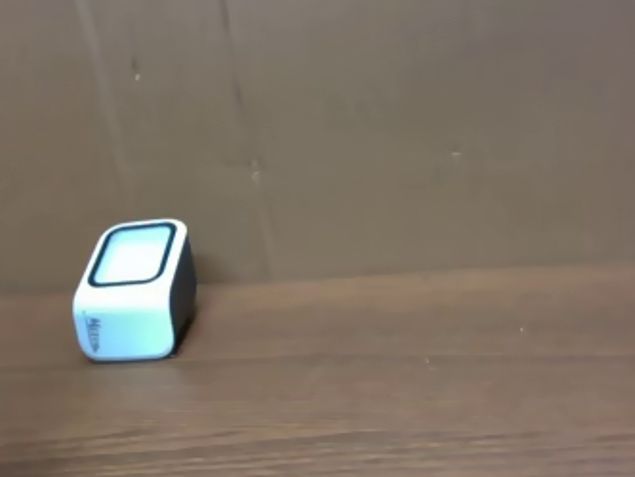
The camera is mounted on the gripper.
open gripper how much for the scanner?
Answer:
4.2 inches
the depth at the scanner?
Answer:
20.8 inches
